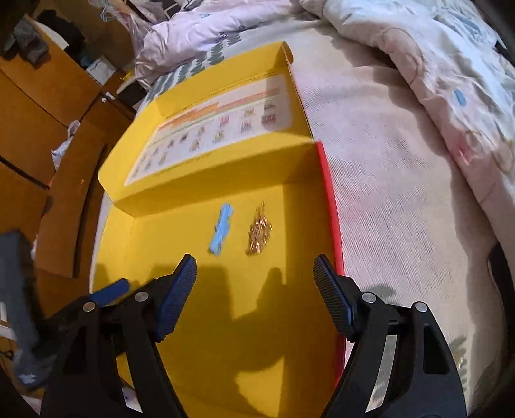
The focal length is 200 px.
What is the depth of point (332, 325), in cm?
13.2
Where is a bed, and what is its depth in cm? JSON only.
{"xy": [402, 193], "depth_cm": 15.5}
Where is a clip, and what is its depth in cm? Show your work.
Location: (222, 229)
Opposite edges: (214, 254), (229, 204)
Size in the image = √((229 - 214)² + (254 - 204)²) = 52 px
Real size ≈ 5.8 cm
Distance = focal length × real size / size in the image = 200 × 5.8 / 52 = 22.3 cm
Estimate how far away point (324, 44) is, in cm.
30.4
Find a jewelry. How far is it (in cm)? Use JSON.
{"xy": [259, 233], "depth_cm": 19.2}
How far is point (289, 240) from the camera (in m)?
0.182
